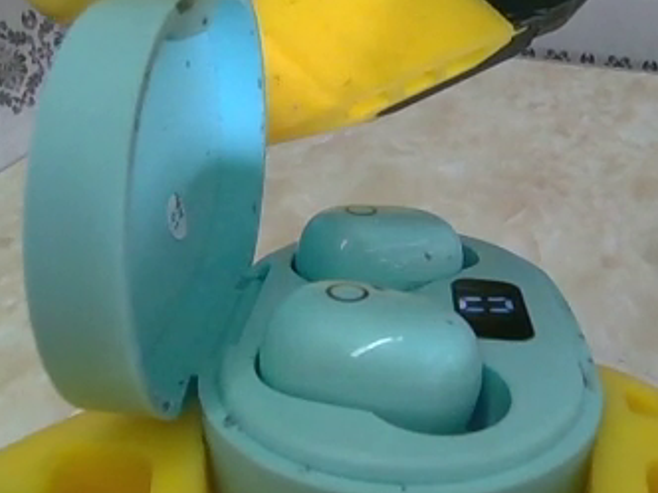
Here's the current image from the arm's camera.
Q: Starting from the middle of the photo, should the arm slide right or left to avoid the lid?
A: right
Q: Copying the photo's arrangement of the teal earbud near (x=385, y=353) and the lid onto a shelf, which side would the lid occupy, right or left?
A: left
